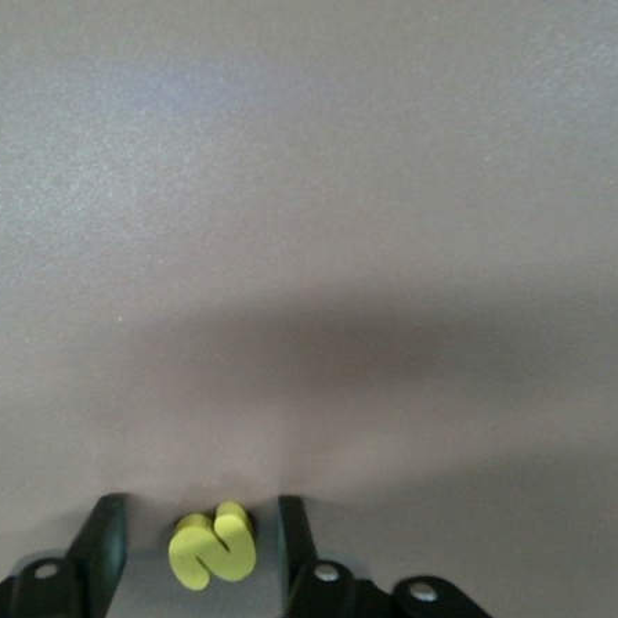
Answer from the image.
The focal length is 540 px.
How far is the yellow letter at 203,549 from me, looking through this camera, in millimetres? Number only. 148
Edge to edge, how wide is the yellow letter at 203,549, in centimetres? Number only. 1.7
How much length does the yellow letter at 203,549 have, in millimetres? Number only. 24
